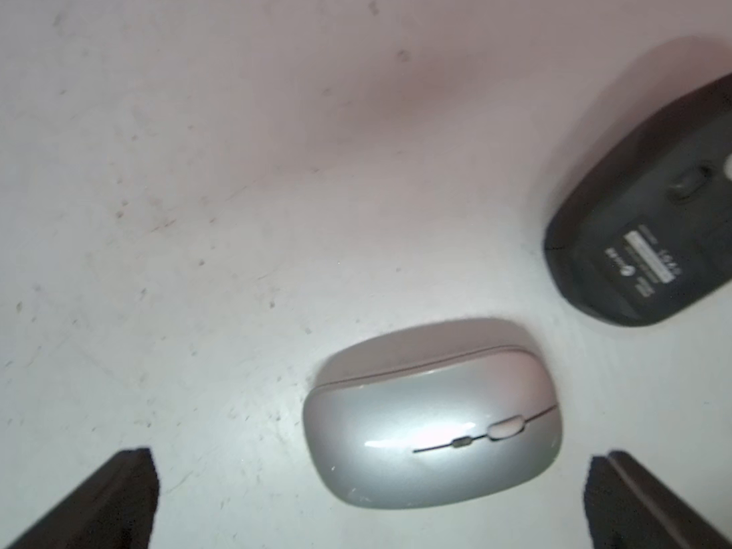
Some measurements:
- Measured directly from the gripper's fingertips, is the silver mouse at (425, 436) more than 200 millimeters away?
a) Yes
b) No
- b) No
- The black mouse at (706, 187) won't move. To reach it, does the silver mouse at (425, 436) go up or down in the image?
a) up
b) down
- a) up
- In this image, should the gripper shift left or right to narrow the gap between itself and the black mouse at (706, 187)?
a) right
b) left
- a) right
